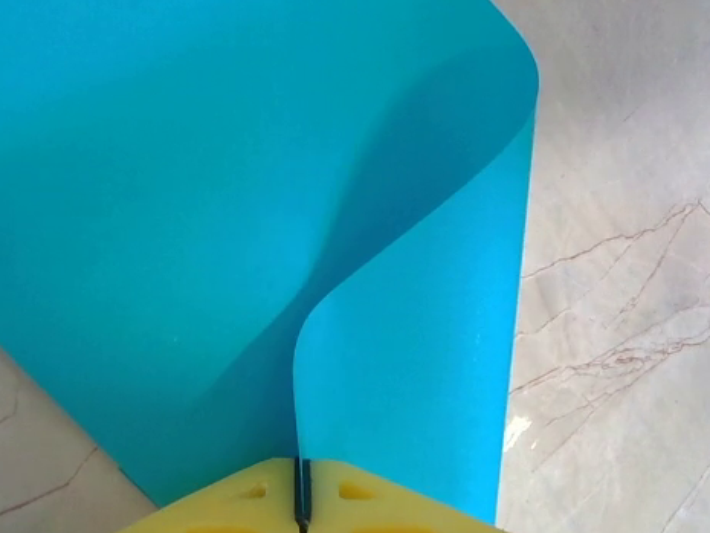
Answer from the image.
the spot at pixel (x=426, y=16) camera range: 0.106m
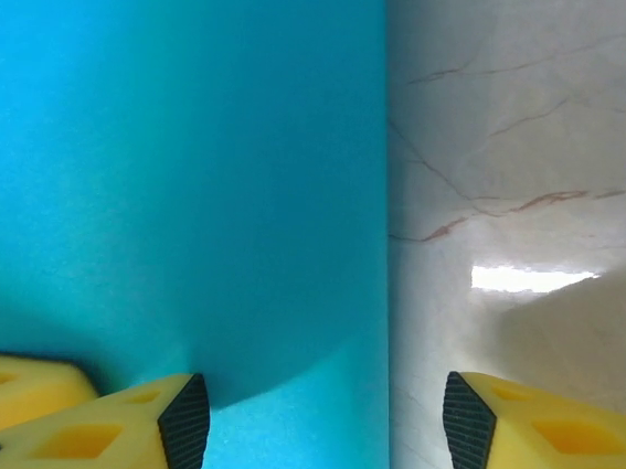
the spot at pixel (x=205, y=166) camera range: 0.069m
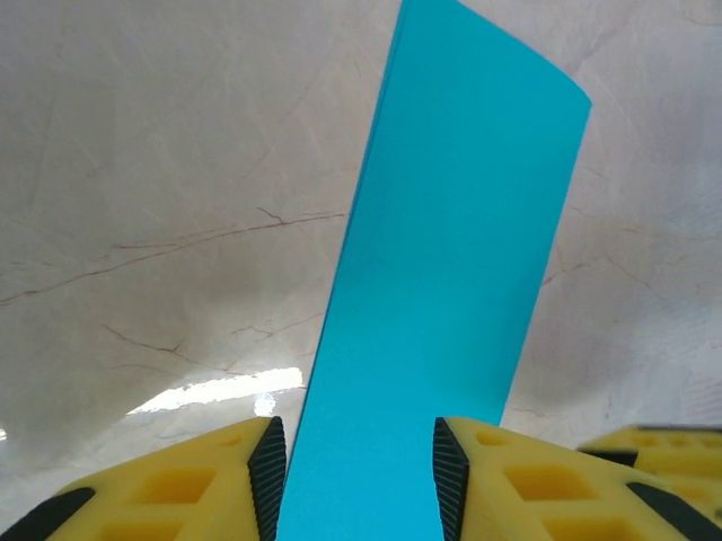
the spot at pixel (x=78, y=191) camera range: 0.084m
